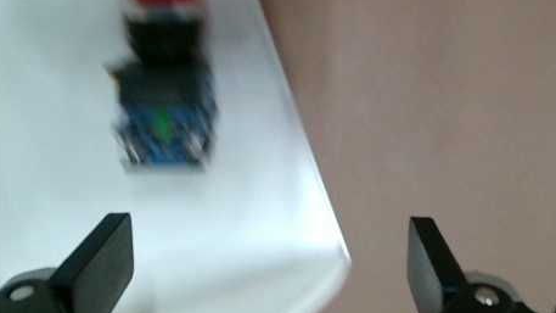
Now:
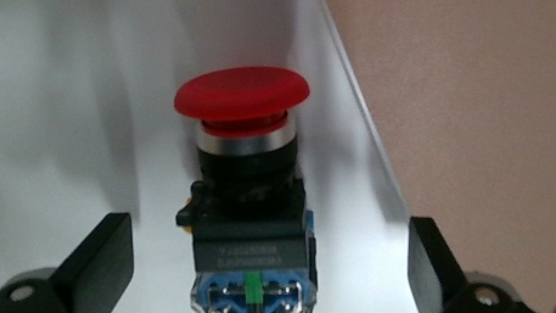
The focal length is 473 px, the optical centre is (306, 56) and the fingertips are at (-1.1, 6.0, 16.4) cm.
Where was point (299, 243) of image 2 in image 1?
[197, 89]
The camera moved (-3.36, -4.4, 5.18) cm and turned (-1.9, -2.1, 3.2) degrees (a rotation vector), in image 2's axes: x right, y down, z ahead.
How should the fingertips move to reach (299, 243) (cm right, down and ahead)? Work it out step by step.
In image 1: (197, 89)
Lens distortion: small
With the camera's turn undone = (197, 89) rotated by (1.9, 2.1, -3.2) degrees = (217, 79)
Shift in y = 79 - 243 = -164 px
Pixels from centre = 79 - 56 = 23 px
Depth = (focal length * move down - pixels from centre * move ahead) / shift = (473 * (-4.4) - 23 * 5.18) / (-164) = (-2081.2 - 119.14) / (-164) = -2200.34 / (-164) = 13.4 cm
Right of the camera = (x - centre x) * depth / focal length = (299 - 306) * 13.4 / 473 = -0.2 cm
Down from the camera = (y - centre y) * depth / focal length = (243 - 56) * 13.4 / 473 = 5.3 cm
From the fingertips = (right, down, depth) - fingertips = (-0.2, 5.3, 13.4) - (-1.1, 6.0, 16.4) = (0.9, -0.7, -3.0) cm
Between the fingers? maybe
